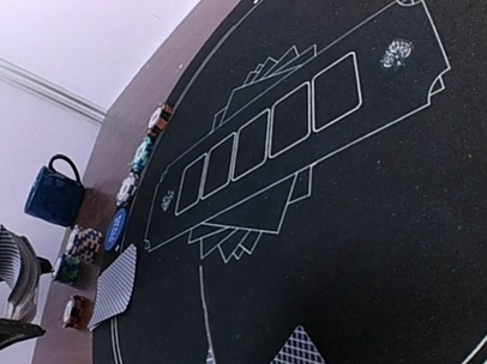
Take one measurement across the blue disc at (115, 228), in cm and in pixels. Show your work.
Actual size ≈ 4.7 cm
Endpoints: (108, 251), (123, 209)
Apparent size = √((123 - 108)² + (251 - 209)²) = 45 px
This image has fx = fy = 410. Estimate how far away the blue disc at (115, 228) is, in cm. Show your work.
Depth = focal length × actual size / apparent size = 410 × 4.7 / 45 = 42.8 cm
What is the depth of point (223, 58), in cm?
36.6
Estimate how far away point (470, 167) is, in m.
0.127
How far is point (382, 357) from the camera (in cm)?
13.2
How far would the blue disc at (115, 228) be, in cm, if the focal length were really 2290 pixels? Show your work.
Depth = focal length × actual size / apparent size = 2290 × 4.7 / 45 = 239.2 cm
